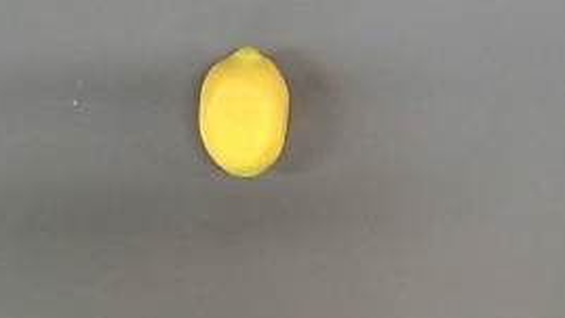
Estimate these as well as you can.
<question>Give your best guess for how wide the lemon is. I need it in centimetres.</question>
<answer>About 6.1 centimetres.</answer>
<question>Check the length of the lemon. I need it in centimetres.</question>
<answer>About 9.0 centimetres.</answer>
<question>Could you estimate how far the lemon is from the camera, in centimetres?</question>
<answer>About 55.6 centimetres.</answer>
